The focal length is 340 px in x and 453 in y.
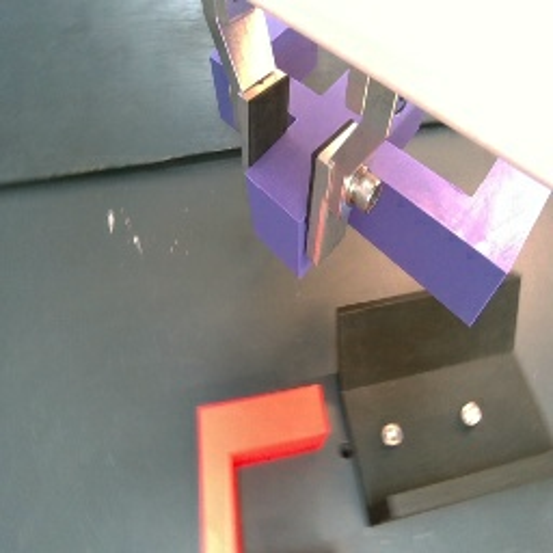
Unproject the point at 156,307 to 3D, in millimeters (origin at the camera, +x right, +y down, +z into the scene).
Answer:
(-82, 16, 244)

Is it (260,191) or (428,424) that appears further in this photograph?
(428,424)

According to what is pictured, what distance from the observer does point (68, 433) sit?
0.207 metres

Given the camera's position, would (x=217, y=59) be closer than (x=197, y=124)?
Yes

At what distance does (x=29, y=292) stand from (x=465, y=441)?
305 mm

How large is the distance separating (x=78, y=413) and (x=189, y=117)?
193 millimetres

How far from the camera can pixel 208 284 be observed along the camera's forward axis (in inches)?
9.94

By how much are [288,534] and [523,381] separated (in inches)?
6.54

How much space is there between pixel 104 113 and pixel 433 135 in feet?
0.981

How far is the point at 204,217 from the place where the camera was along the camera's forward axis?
27.9 cm

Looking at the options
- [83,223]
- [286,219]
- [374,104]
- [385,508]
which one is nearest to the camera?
[374,104]

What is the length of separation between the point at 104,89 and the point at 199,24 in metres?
0.089

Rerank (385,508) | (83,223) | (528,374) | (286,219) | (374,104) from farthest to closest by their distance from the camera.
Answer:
(83,223) → (528,374) → (385,508) → (286,219) → (374,104)

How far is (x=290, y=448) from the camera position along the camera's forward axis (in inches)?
7.48

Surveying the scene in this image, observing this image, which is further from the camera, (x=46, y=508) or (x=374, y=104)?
(x=46, y=508)

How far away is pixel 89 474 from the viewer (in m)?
0.198

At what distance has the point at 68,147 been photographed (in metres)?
0.283

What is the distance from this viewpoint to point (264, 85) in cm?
14.1

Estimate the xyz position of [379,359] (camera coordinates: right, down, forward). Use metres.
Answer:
(0.068, 0.038, 0.211)

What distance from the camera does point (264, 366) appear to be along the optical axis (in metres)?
0.226

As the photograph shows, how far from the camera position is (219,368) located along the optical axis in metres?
0.226

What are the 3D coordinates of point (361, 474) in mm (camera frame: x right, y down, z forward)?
(53, 84, 194)

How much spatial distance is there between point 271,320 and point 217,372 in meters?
0.046
